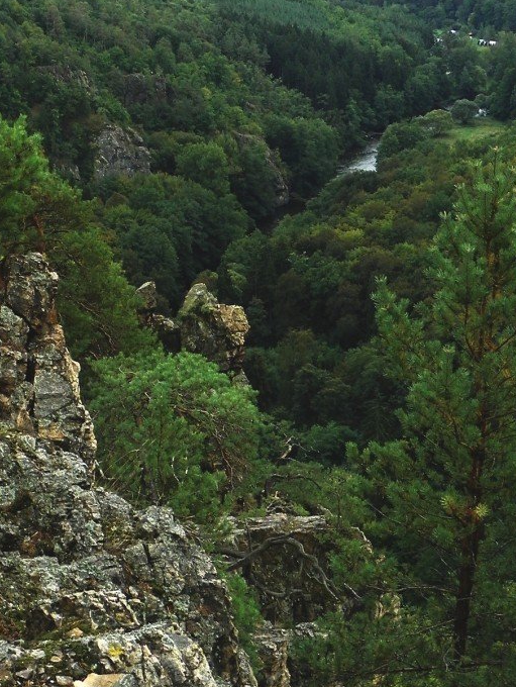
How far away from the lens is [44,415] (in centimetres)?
1292

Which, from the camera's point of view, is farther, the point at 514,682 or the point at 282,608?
the point at 282,608

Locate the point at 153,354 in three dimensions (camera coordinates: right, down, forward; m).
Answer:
(-2.65, 0.24, 22.38)

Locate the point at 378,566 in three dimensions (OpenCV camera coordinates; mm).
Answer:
(1442, 2718, 11408)

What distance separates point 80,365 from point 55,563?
12072mm

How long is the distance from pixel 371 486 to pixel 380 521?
0.46m

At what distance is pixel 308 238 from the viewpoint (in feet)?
253

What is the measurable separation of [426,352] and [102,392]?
9418mm

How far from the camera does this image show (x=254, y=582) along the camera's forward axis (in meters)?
20.0

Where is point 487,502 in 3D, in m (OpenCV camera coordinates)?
(2.63, 1.82, 10.86)

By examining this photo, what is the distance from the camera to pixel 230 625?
11657mm

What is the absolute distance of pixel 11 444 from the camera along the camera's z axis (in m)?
10.2

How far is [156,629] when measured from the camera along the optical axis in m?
8.83

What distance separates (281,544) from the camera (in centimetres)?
2028

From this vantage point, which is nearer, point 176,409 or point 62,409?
point 62,409

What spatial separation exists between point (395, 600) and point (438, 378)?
3.44m

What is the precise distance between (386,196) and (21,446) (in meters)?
72.4

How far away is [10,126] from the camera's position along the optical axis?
15783mm

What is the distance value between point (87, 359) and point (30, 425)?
1006cm

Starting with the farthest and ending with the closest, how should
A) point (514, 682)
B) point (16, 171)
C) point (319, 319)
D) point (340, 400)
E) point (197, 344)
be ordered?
point (319, 319) → point (340, 400) → point (197, 344) → point (16, 171) → point (514, 682)

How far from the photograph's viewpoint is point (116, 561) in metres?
9.80

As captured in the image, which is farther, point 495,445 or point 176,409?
point 176,409

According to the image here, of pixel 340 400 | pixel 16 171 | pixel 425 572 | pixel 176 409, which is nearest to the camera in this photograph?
pixel 425 572
